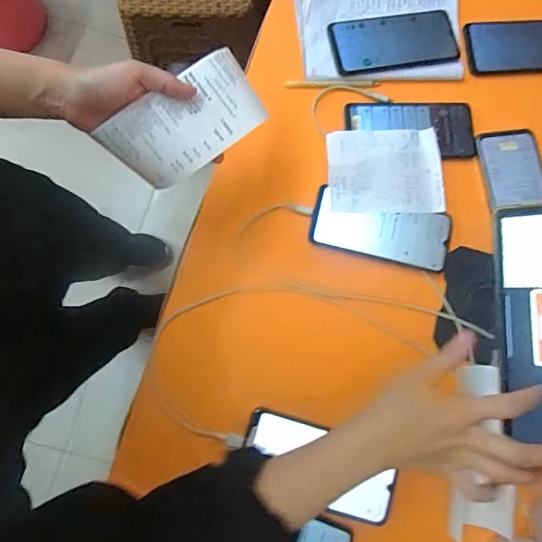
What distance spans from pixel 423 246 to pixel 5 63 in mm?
453

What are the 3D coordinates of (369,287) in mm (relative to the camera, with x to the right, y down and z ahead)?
(116, 17, 537)

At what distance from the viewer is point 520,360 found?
464mm

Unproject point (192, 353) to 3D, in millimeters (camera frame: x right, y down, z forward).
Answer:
(-86, 88, 528)

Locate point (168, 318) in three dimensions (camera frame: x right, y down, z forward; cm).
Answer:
(-11.4, 5.1, 53.2)

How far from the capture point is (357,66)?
56.4cm

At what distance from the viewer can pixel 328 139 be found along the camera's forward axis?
0.55m

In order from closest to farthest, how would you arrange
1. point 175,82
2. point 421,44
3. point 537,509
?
1. point 175,82
2. point 537,509
3. point 421,44

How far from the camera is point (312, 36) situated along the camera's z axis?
21.86 inches

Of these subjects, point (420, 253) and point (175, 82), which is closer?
point (175, 82)

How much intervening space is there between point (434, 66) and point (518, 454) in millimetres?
453

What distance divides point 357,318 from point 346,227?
106 millimetres

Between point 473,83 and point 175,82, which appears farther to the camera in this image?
point 473,83

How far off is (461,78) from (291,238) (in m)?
0.31

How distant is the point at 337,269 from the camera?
538 millimetres

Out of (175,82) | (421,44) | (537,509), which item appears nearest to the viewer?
(175,82)

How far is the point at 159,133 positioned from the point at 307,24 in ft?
0.93

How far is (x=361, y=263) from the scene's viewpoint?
54.0 centimetres

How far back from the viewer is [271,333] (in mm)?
532

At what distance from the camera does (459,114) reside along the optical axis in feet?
1.84

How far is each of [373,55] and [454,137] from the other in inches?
5.82

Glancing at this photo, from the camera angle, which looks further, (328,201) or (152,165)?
(328,201)

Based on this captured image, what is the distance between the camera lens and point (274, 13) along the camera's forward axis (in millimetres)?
792
